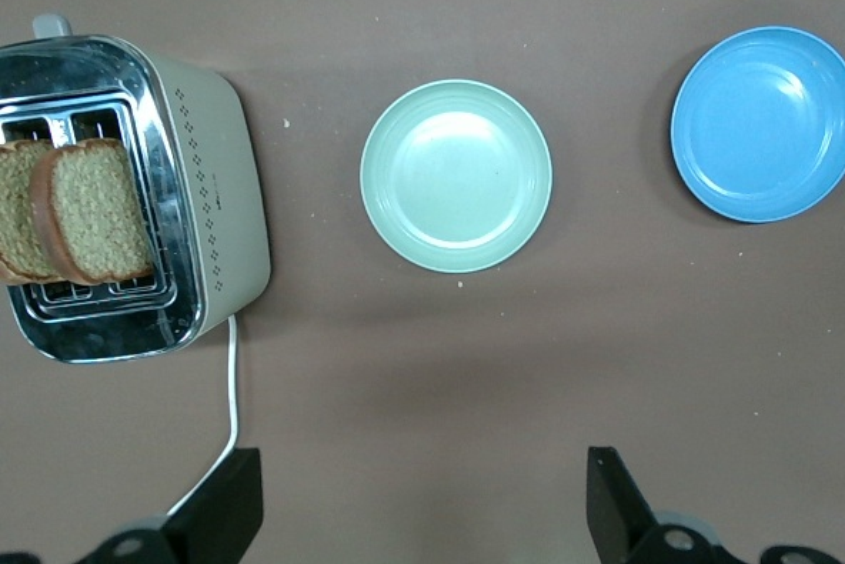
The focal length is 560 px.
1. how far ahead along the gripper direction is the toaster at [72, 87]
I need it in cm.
25.4 centimetres
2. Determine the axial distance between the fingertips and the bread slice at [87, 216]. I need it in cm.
23.6 centimetres
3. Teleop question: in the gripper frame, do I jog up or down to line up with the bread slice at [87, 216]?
Up
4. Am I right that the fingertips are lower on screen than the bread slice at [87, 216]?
Yes
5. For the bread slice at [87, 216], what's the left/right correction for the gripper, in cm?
Left by 25.9 centimetres
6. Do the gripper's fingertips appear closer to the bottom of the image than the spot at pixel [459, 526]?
No
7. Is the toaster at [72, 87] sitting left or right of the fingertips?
Left
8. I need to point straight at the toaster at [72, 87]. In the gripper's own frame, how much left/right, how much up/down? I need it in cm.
Left by 27.7 centimetres, then up by 16.0 centimetres
